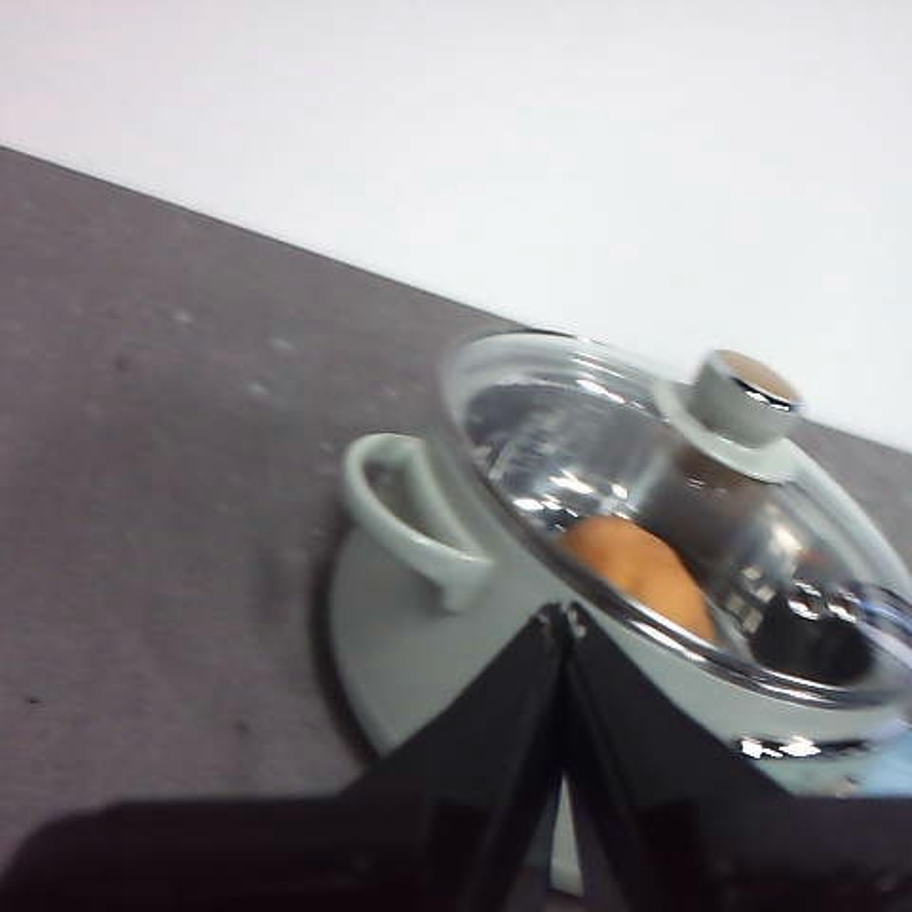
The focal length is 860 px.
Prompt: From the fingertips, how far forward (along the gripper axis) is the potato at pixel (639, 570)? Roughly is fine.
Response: About 8 inches.

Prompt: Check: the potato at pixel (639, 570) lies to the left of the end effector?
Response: No.

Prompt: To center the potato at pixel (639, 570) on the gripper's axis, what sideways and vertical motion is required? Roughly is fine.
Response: 1 inch to the right, then 4 inches down.

